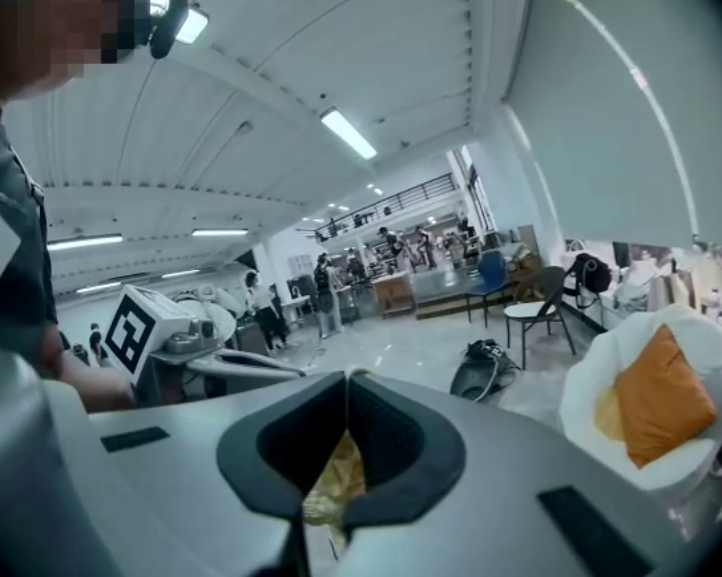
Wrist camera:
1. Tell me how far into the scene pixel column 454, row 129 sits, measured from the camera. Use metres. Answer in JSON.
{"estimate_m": 2.715}
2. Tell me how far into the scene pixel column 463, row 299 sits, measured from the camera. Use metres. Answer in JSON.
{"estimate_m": 3.024}
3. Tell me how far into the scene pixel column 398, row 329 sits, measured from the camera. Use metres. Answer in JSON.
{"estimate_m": 3.077}
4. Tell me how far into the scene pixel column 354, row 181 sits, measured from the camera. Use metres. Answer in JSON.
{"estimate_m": 3.734}
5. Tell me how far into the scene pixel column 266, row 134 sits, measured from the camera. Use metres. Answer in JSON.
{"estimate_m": 1.859}
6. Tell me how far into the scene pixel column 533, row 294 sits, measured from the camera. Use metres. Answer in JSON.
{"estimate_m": 2.199}
